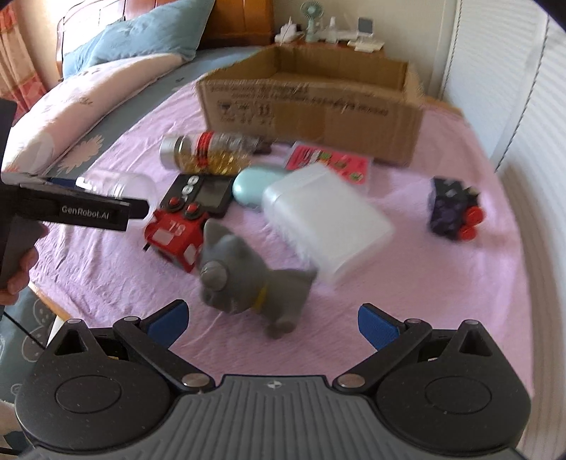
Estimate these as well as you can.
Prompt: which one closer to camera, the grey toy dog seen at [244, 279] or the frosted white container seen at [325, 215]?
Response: the grey toy dog

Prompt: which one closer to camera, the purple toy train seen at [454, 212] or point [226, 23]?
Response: the purple toy train seen at [454, 212]

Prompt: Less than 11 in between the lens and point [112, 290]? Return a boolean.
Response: true

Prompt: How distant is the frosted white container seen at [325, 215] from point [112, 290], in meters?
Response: 0.182 m

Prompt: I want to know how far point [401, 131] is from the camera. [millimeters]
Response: 220 mm

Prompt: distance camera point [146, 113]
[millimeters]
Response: 586 mm

